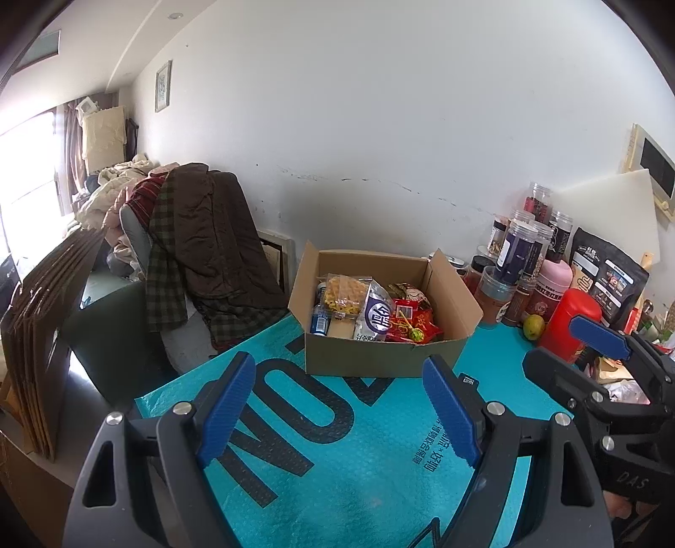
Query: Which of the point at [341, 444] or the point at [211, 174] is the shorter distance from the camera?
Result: The point at [341, 444]
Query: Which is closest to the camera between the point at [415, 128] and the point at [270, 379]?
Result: The point at [270, 379]
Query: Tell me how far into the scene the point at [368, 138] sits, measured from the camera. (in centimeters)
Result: 66.0 cm
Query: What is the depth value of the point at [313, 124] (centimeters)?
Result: 73.3 cm
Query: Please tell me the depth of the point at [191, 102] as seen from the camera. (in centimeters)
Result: 102.9 cm
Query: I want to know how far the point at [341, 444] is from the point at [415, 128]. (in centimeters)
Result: 71.0 cm
